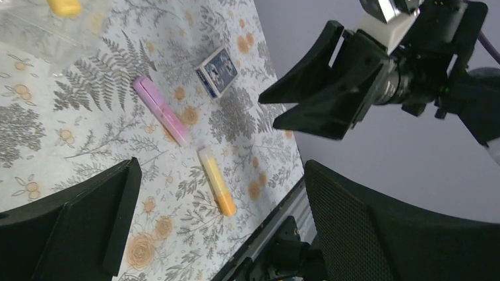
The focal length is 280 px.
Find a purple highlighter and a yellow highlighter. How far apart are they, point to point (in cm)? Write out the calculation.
Purple highlighter: at (150, 94), depth ≈ 37.8 cm
Yellow highlighter: at (223, 196), depth ≈ 45.5 cm
Difference in the image plane ≈ 18.4 cm
Depth difference = 45.5 - 37.8 = 7.7 cm
Straight-line distance = √(difference in the image plane² + depth difference²) = √(18.4² + 7.7²) = 19.9 cm
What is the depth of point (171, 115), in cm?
40.2
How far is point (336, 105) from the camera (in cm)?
29.7
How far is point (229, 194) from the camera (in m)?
0.465
